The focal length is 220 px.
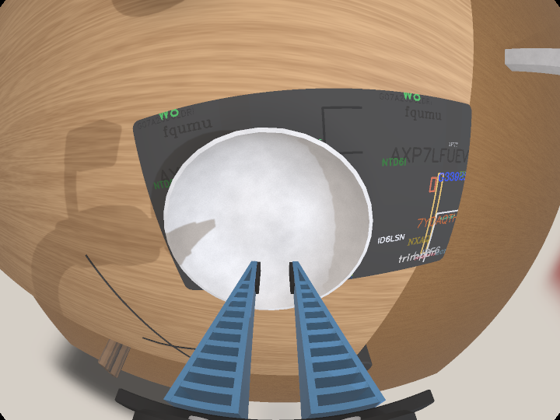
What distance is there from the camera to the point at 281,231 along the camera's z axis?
0.657ft

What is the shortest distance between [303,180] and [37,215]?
16.69 inches

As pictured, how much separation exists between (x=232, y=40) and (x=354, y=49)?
0.321 feet

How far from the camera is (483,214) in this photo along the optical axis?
1230 mm

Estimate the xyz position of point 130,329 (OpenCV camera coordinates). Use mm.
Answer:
(-292, 233, 303)

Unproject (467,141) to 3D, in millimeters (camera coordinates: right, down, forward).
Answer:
(205, -75, 163)

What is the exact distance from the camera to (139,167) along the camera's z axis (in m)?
0.173

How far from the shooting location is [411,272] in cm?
23.9

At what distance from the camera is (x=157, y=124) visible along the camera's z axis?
0.514ft

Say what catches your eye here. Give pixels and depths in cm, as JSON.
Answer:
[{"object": "bowl", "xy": [267, 214], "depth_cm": 19.2}]

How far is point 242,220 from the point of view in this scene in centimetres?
19.5

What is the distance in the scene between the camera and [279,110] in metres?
0.157

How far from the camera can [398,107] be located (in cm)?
15.4

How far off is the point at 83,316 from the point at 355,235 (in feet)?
1.924

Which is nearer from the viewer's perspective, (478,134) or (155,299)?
(155,299)

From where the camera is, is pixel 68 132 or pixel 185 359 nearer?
pixel 68 132

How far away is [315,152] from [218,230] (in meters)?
0.114

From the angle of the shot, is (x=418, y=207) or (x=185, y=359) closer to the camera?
(x=418, y=207)
